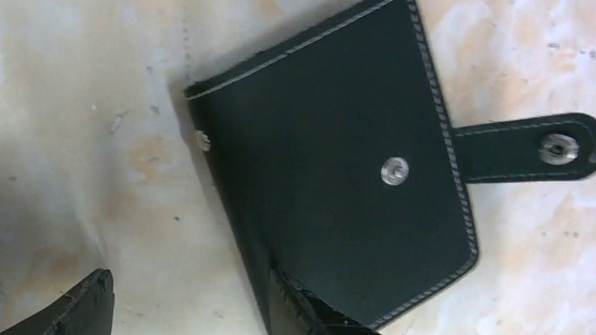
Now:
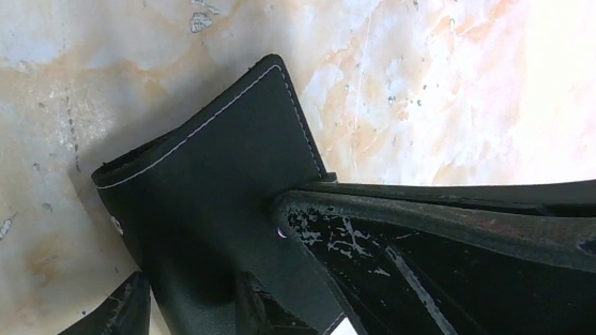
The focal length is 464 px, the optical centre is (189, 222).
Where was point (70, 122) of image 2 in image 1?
[184, 31]
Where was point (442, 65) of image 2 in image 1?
out of view
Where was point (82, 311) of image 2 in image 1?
[175, 218]
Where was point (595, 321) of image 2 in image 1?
out of view
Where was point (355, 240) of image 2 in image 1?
moved
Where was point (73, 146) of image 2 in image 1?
[185, 54]
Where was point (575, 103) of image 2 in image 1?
out of view
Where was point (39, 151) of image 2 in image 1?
[153, 55]
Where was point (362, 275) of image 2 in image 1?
moved
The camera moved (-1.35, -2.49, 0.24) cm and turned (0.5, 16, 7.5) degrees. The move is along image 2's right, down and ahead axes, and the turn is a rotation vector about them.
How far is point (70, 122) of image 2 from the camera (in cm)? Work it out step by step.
In image 1: (184, 31)
Lens distortion: small
Without the rotation = (184, 31) rotated by (-0.5, -16, -7.5) degrees = (25, 37)
Parallax in y = 37 - 122 = -85 px
Pixels from centre = 37 - 222 = -185 px
Depth = (focal length × move down - pixels from centre × move ahead) / parallax = (464 × (-2.49) - (-185) × 0.24) / (-85) = (-1155.36 - (-44.4)) / (-85) = -1110.96 / (-85) = 13.1 cm
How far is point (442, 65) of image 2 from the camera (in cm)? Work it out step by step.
In image 1: out of view, so can't triangulate
Estimated depth ≈ 21.5 cm
